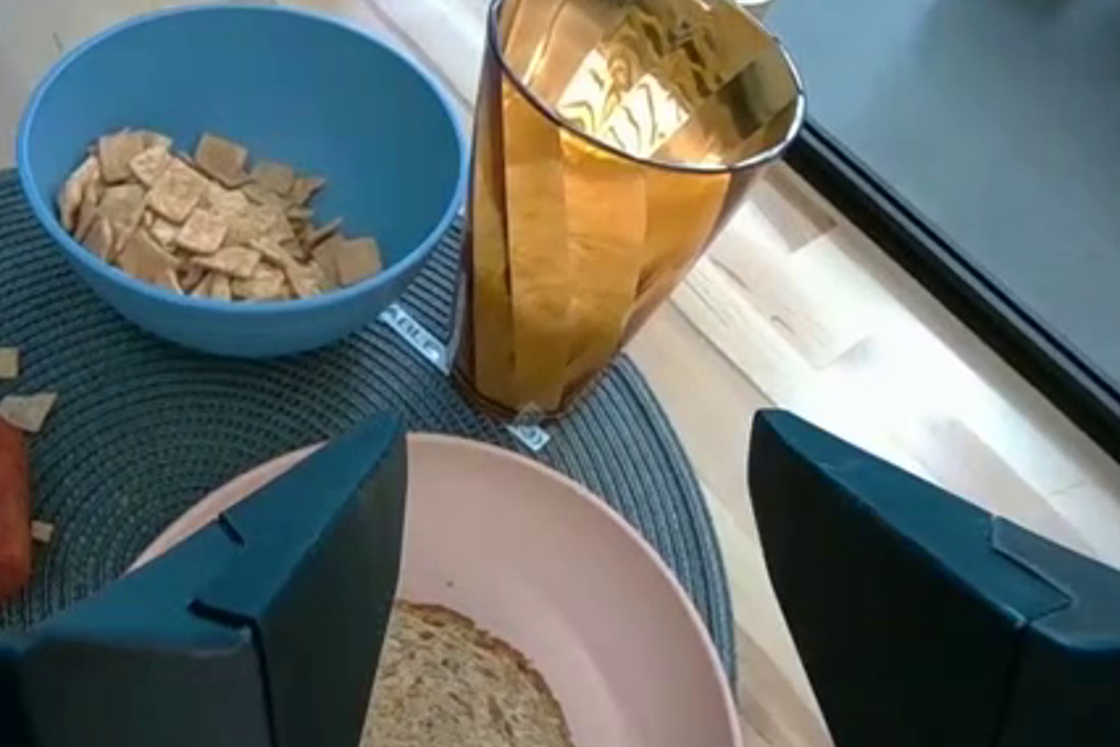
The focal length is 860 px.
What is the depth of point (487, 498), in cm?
30.3
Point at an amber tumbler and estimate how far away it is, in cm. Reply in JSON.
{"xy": [637, 93], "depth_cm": 27.0}
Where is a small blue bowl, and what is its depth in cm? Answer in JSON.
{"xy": [269, 77], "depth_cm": 35.5}
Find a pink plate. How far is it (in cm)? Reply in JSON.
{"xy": [527, 556], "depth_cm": 30.1}
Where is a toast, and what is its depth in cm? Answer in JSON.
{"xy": [466, 732], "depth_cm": 26.5}
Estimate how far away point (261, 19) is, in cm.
34.0
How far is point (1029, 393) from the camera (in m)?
0.415
